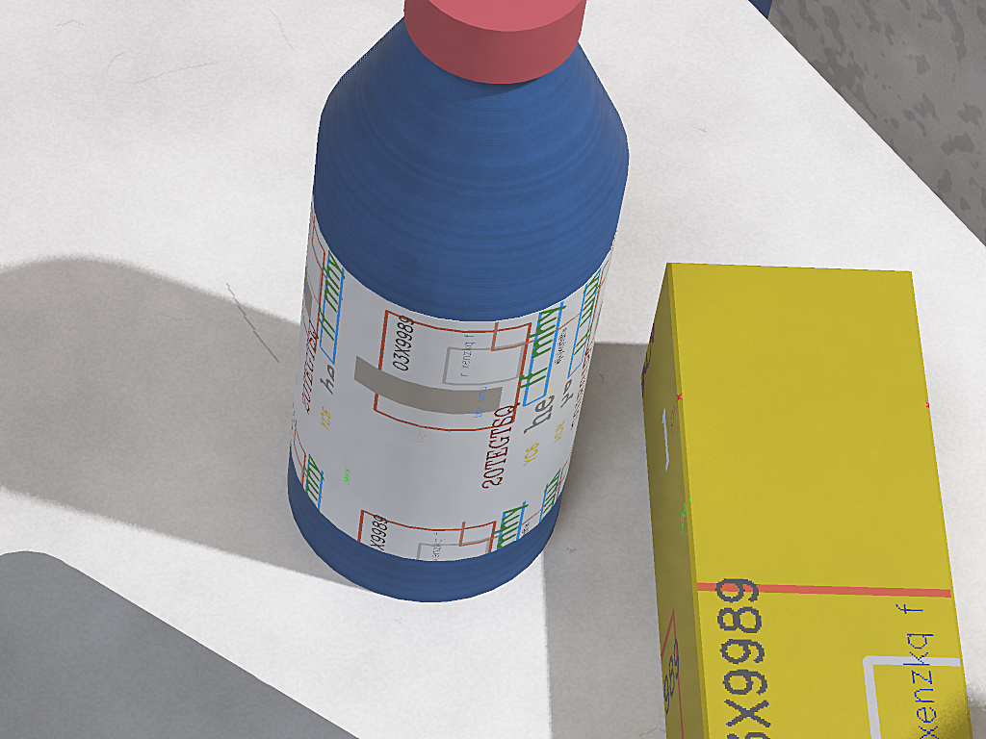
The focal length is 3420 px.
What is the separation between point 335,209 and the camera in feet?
1.943

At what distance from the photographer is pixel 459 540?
652 mm

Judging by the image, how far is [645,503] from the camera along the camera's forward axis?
0.688 metres

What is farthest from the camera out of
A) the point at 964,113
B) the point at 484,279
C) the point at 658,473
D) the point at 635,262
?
the point at 964,113

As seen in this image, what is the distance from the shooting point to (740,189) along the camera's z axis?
2.426 ft

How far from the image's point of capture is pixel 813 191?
29.18 inches

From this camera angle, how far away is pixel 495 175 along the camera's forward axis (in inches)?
22.66

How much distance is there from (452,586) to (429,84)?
130mm

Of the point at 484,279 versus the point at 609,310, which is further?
the point at 609,310

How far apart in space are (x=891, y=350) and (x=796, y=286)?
2.3 cm

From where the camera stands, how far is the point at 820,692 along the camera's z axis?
618mm

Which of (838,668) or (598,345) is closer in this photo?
(838,668)

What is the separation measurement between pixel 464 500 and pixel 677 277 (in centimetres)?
6.7

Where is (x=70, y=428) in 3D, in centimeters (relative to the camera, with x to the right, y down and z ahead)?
(-8.4, 1.2, 68.5)

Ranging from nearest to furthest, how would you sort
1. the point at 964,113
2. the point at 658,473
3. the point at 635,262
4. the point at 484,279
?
the point at 484,279 < the point at 658,473 < the point at 635,262 < the point at 964,113

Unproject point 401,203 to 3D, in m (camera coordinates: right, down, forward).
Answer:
(-0.016, -0.028, 0.581)

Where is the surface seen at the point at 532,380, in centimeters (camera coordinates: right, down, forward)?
(0.7, 0.2, 61.6)

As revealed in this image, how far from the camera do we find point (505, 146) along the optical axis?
0.573 meters

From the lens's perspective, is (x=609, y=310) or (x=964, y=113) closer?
(x=609, y=310)

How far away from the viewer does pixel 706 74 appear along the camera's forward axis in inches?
29.84

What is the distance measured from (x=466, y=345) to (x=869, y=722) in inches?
3.93

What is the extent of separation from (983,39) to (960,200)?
0.068m

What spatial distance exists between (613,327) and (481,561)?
2.95 inches
